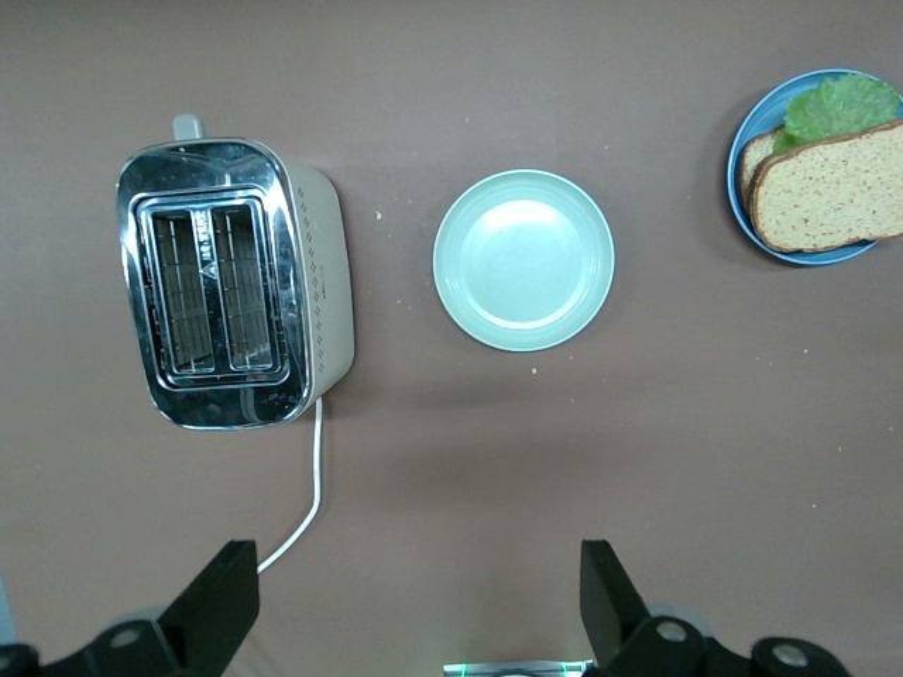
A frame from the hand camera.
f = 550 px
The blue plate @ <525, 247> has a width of 19.8 cm.
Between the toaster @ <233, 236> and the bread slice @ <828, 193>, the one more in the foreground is the toaster.
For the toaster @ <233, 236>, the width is 21.3 cm.
